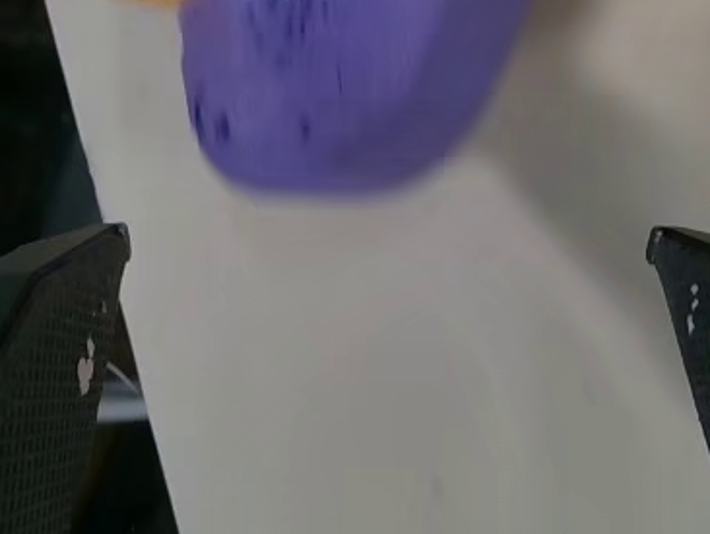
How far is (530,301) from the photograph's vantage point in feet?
0.547

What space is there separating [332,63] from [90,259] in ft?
0.248

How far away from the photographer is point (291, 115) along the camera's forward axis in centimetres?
15.8

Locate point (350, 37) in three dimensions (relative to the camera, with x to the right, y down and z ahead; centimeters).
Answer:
(-0.1, -4.4, 14.3)

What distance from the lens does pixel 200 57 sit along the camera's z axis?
0.184m

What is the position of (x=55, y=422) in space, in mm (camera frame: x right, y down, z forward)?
(-30, 15, 76)

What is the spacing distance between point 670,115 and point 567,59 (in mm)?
25

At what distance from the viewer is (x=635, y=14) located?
0.145 meters

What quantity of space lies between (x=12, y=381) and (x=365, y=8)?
0.098 m

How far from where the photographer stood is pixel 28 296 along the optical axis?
7.2cm

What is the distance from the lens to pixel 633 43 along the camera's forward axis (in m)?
0.146

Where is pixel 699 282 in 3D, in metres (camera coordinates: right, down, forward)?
(0.042, 0.002, 0.095)

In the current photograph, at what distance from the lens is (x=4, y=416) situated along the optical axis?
0.065 m

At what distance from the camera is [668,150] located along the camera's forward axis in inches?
5.60

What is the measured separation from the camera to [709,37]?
0.136 m

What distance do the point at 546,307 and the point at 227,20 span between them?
96mm
